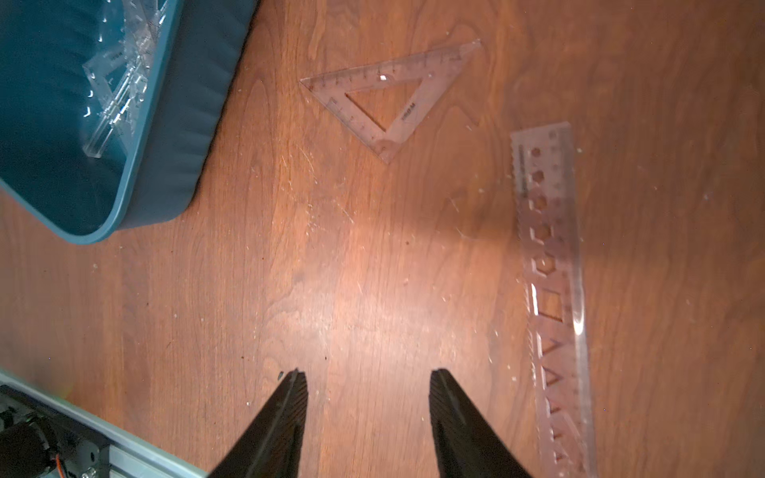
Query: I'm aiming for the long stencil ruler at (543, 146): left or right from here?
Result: right
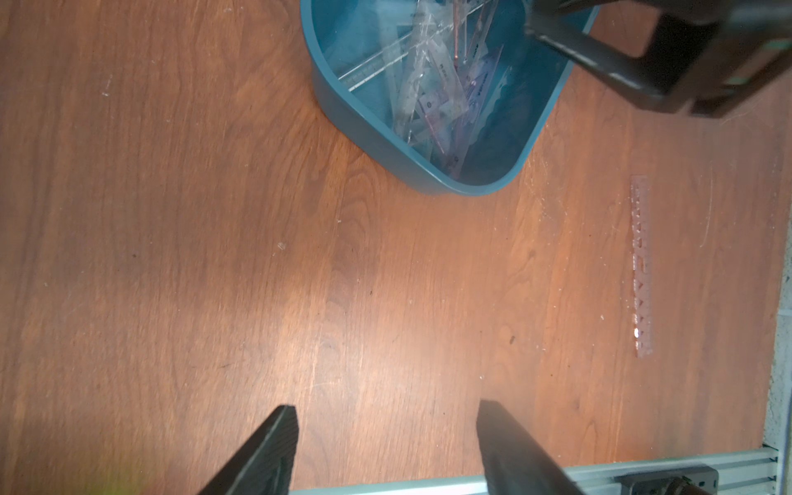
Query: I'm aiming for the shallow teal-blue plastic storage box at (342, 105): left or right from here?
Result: left
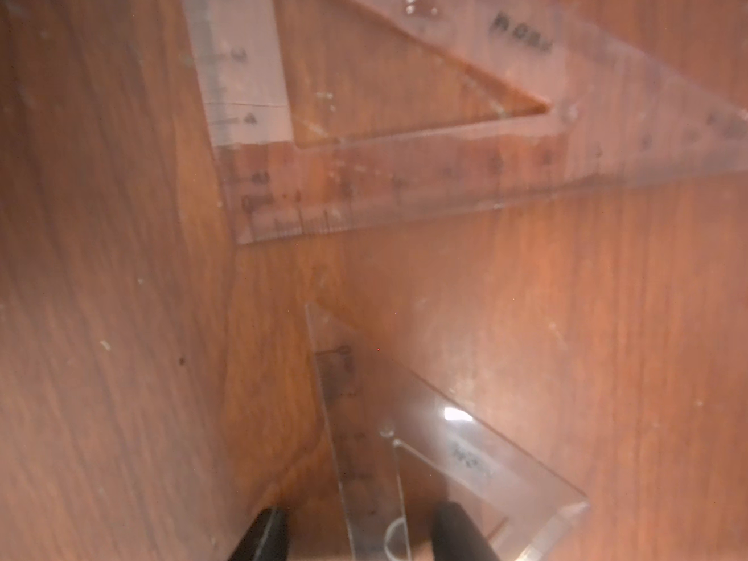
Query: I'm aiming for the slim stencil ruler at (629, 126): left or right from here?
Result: right
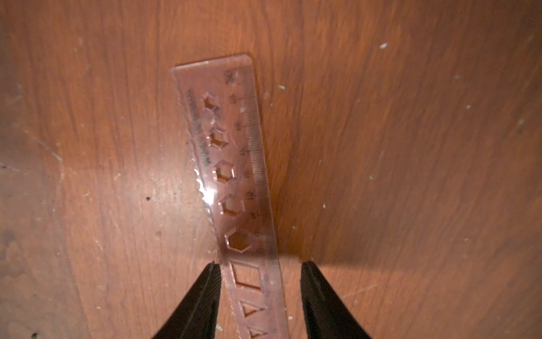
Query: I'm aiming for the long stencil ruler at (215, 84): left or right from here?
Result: left
